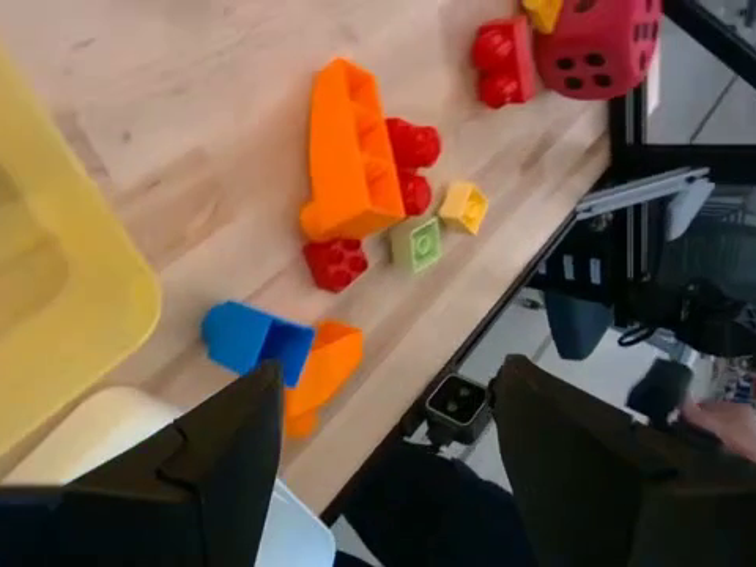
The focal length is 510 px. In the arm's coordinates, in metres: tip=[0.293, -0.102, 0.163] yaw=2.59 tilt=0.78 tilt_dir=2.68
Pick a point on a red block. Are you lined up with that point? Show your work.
Red block: at (334, 259)
Spot straight below the gripper: (158, 281)
Error right in the picture ≈ 0.134 m
Error up in the picture ≈ -0.021 m (measured in the arm's xy plane; from this camera angle, the point appears above the landing spot)
Picture right, in the arm's axes = (cos(yaw), sin(yaw)) = (cos(2.59), sin(2.59)) = (-0.852, 0.524)
Picture up, in the arm's axes = (-sin(yaw), cos(yaw)) = (-0.524, -0.852)
Move = error right × picture right + error up × picture up = 0.134 × (-0.852, 0.524) + (-0.021) × (-0.524, -0.852) = (-0.103, 0.088) m
Goal = tip + move = (0.293, -0.102) + (-0.103, 0.088) = (0.190, -0.014) m
Distance to move = √((-0.103)² + 0.088²) = 0.135 m
Lined up (within 0.02 m)? 0.135 ≥ 0.02, so no
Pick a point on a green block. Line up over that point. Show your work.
Green block: at (416, 235)
Spot straight below the gripper: (158, 281)
Error right in the picture ≈ 0.216 m
Error up in the picture ≈ -0.017 m (measured in the arm's xy plane; from this camera angle, the point appears above the landing spot)
Picture right, in the arm's axes = (cos(yaw), sin(yaw)) = (cos(2.59), sin(2.59)) = (-0.852, 0.524)
Picture up, in the arm's axes = (-sin(yaw), cos(yaw)) = (-0.524, -0.852)
Move = error right × picture right + error up × picture up = 0.216 × (-0.852, 0.524) + (-0.017) × (-0.524, -0.852) = (-0.175, 0.128) m
Goal = tip + move = (0.293, -0.102) + (-0.175, 0.128) = (0.118, 0.026) m
Distance to move = √((-0.175)² + 0.128²) = 0.217 m
Lined up to begin with (within 0.02 m)? 0.217 ≥ 0.02, so no
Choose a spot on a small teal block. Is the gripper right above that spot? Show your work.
Small teal block: at (251, 337)
Spot straight below the gripper: (158, 281)
Error right in the picture ≈ 0.050 m
Error up in the picture ≈ -0.041 m
Picture right, in the arm's axes = (cos(yaw), sin(yaw)) = (cos(2.59), sin(2.59)) = (-0.852, 0.524)
Picture up, in the arm's axes = (-sin(yaw), cos(yaw)) = (-0.524, -0.852)
Move = error right × picture right + error up × picture up = 0.050 × (-0.852, 0.524) + (-0.041) × (-0.524, -0.852) = (-0.021, 0.061) m
Goal = tip + move = (0.293, -0.102) + (-0.021, 0.061) = (0.272, -0.041) m
Distance to move = √((-0.021)² + 0.061²) = 0.065 m
Lined up (within 0.02 m)? 0.065 ≥ 0.02, so no
